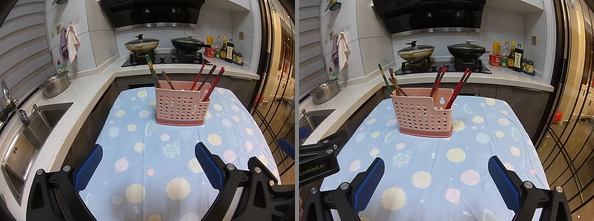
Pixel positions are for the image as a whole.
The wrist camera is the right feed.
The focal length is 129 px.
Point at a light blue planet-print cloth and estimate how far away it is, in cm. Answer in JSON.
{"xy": [436, 170], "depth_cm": 31.9}
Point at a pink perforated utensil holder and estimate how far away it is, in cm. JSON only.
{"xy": [422, 116], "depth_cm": 38.0}
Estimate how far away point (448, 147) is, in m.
0.382
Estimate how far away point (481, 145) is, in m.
0.378
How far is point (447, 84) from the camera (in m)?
0.799
